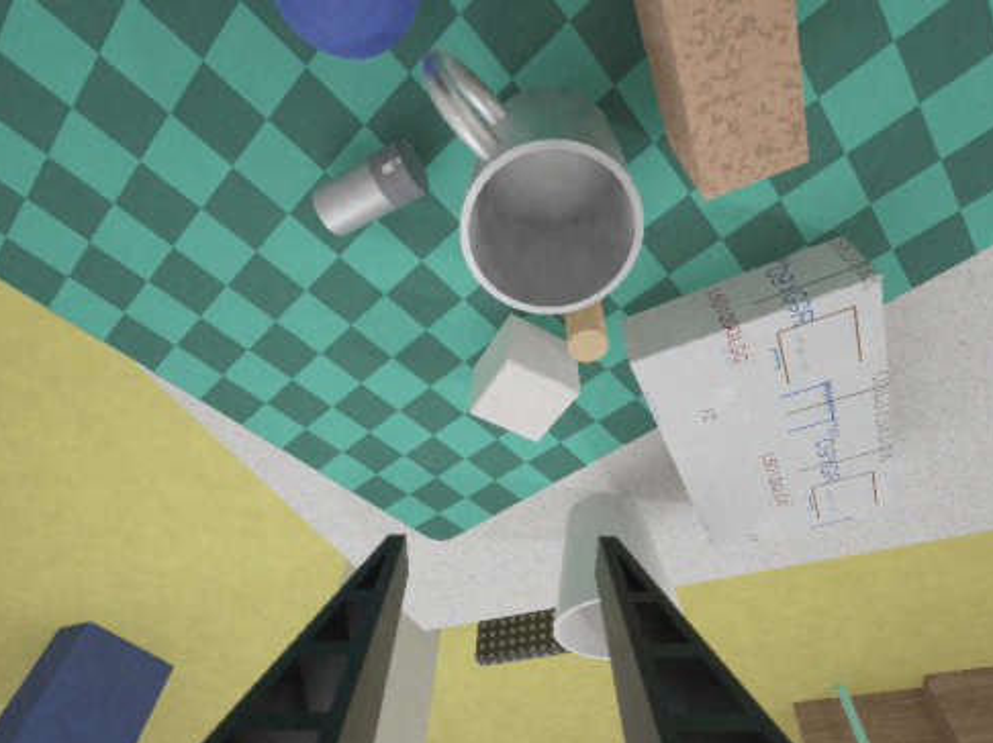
Give me the side offset to the cup @ (581, 560), measured from the fingertips.
It's 5.2 cm right.
quick check: the cylinder @ (587, 333) left or right of the tool tip
That's right.
Is the block @ (524, 378) at a distance of less than 40 cm from the tips of the gripper fingers?
Yes
How much does the wrist need to advance for the fingertips to be even with the cylinder @ (587, 333)?
Something like 12.6 cm.
